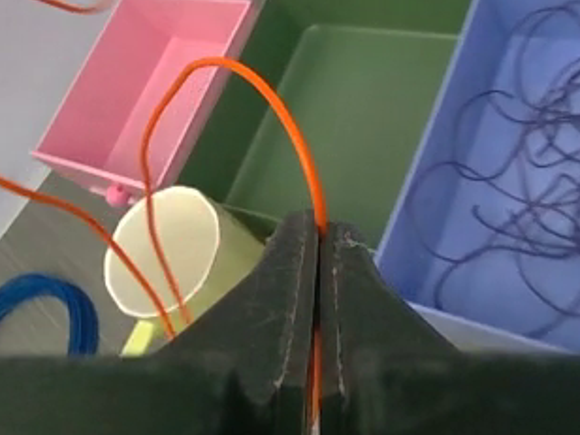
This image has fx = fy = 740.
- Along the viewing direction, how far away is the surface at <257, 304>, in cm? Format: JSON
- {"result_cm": 9.8}
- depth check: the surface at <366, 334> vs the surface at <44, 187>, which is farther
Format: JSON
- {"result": "surface at <44, 187>"}
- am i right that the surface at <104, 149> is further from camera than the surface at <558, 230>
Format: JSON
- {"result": true}
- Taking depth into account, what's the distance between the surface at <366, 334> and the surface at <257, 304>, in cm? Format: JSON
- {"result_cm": 1.7}
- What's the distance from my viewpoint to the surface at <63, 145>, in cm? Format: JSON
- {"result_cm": 62.7}
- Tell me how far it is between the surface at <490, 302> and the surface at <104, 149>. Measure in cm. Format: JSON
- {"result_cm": 37.5}
